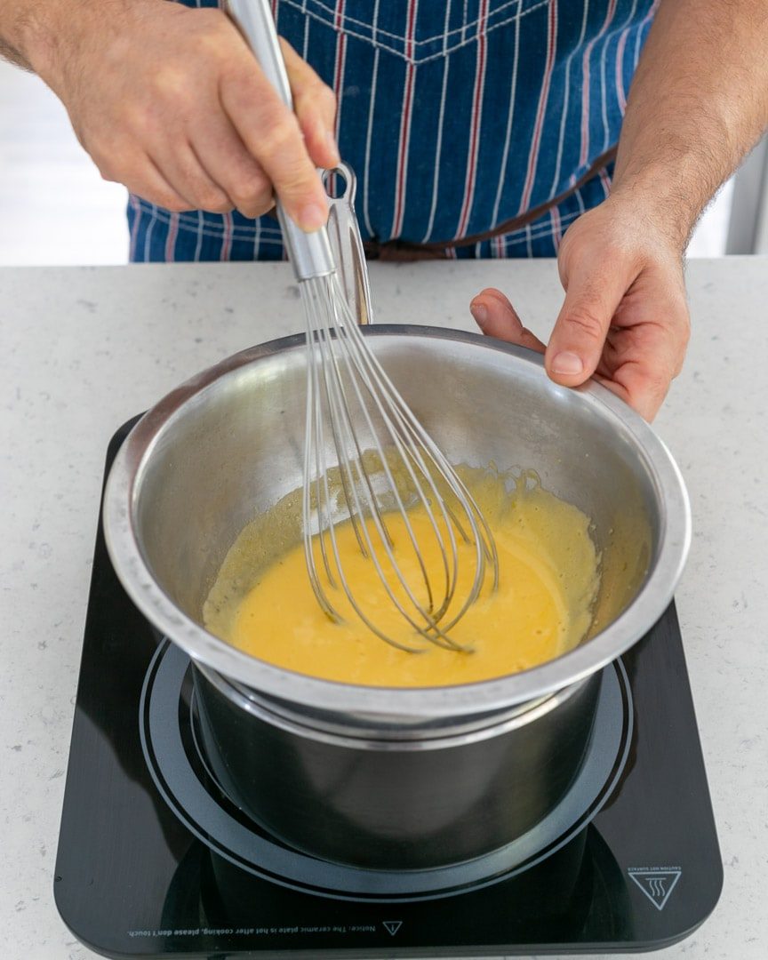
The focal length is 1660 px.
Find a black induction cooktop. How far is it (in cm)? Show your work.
Location: (319, 908)
Opposite edges: (64, 812), (717, 850)
Size in pixels = √((717 − 64)² + (850 − 812)²) = 654 px
Actual size ≈ 28.5 cm
Depth = focal length × actual size / size in pixels = 1660 × 28.5 / 654 = 72.3 cm
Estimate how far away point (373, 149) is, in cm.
105.6
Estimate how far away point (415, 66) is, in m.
1.012
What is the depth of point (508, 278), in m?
1.037
